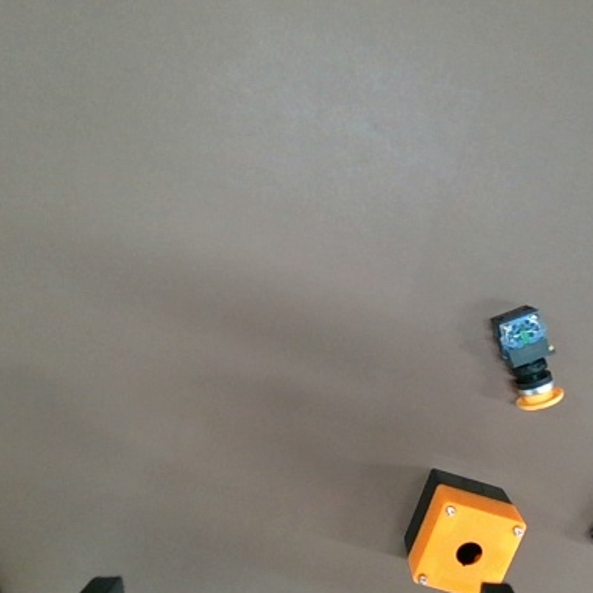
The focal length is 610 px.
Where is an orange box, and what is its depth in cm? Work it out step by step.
Location: (465, 529)
Edge pixels: (448, 592), (480, 483)
Size in the image = √((480 − 448)² + (592 − 483)²) = 114 px
Real size ≈ 9.6 cm
Distance from the camera = focal length × real size ÷ size in the image = 610 × 9.6 ÷ 114 = 51.4 cm
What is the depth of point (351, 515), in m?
0.55
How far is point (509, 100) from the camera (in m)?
0.45
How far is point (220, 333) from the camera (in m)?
0.50
